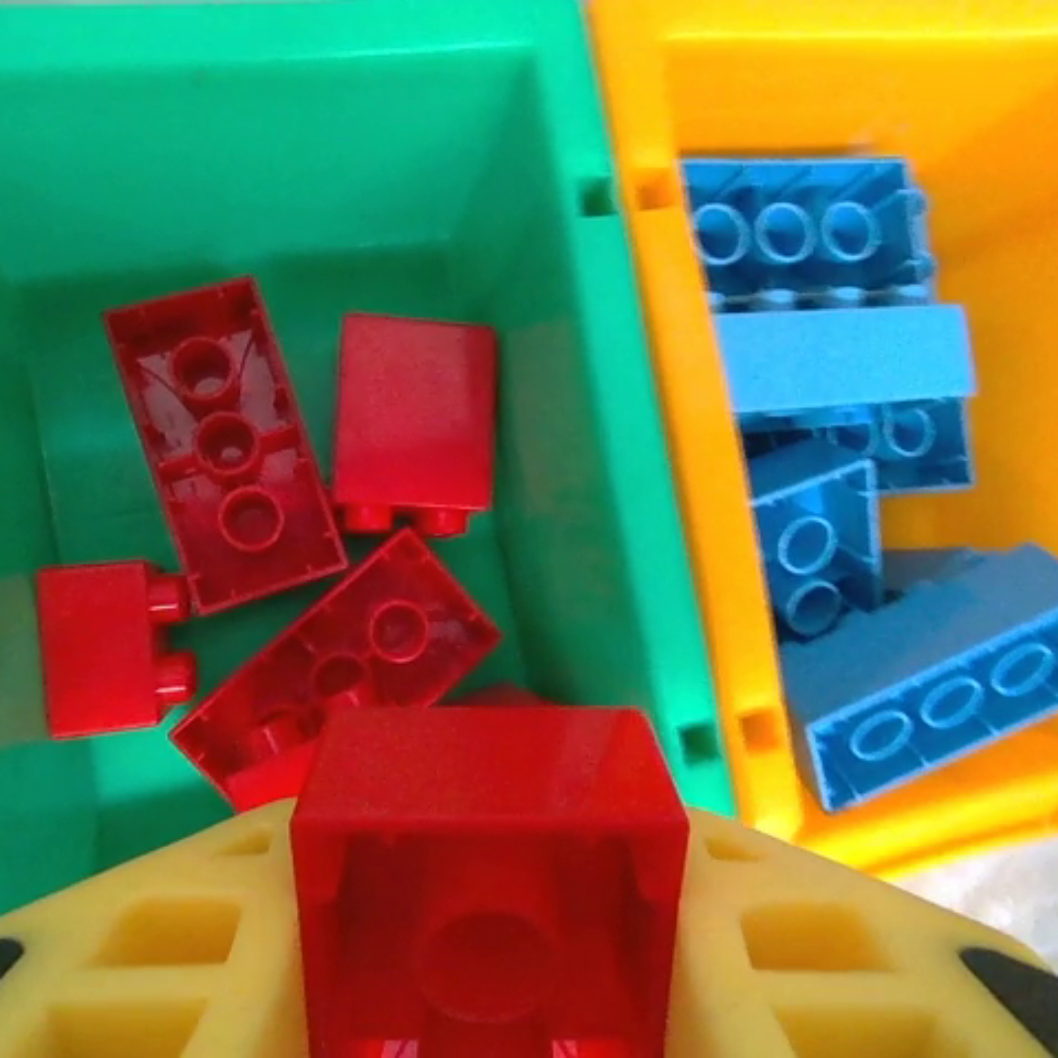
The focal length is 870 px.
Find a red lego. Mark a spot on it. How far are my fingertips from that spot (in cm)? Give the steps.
Where the fingertips would meet: pixel (488, 852), depth ≈ 9.4 cm
Red lego: pixel (490, 871), depth ≈ 6.7 cm
Forward = object depth - fingertip depth = 6.7 - 9.4 = -2.7 cm
Right of the fingertips ≈ 0.0 cm
Down from the fingertips ≈ -0.8 cm
Total distance = √(forward² + right² + down²) = √((-2.7)² + 0.0² + (-0.8)²) = 2.8 cm
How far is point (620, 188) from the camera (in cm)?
13.9
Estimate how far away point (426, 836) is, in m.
0.07
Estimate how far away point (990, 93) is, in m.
0.18
